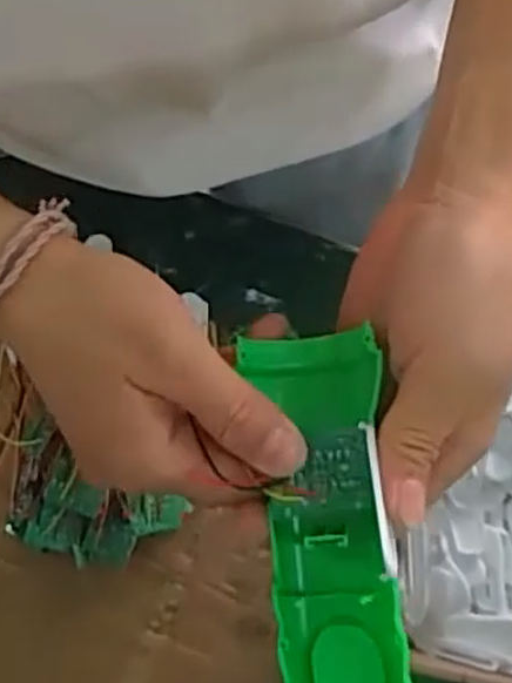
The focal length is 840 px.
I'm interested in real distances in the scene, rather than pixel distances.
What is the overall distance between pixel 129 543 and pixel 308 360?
0.270 metres

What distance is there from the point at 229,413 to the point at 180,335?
3.0cm

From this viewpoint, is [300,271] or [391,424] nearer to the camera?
[391,424]

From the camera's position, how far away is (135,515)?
53.5cm

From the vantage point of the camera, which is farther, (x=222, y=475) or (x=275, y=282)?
(x=275, y=282)

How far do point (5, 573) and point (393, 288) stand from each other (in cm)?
38.9

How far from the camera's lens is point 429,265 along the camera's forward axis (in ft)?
0.932

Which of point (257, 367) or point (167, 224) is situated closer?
point (257, 367)

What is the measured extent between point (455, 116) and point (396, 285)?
6.8cm

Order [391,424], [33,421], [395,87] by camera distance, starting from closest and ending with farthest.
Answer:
1. [391,424]
2. [395,87]
3. [33,421]

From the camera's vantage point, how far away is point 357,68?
372 mm

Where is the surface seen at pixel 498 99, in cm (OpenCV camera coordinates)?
(8.4, -8.5, 29.4)

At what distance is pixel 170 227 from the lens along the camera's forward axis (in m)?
0.596

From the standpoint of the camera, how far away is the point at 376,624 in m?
0.289

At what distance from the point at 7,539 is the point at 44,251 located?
0.349 meters

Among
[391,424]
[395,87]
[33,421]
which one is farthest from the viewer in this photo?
[33,421]

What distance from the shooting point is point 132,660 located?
0.565 meters

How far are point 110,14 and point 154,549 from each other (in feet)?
1.348

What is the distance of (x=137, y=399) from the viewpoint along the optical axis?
273 millimetres

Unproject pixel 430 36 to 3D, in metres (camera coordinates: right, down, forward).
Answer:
(0.084, -0.147, 0.402)

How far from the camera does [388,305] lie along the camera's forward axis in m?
0.294

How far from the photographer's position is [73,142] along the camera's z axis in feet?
1.073

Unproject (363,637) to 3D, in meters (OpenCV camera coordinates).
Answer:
(0.035, 0.098, 0.294)
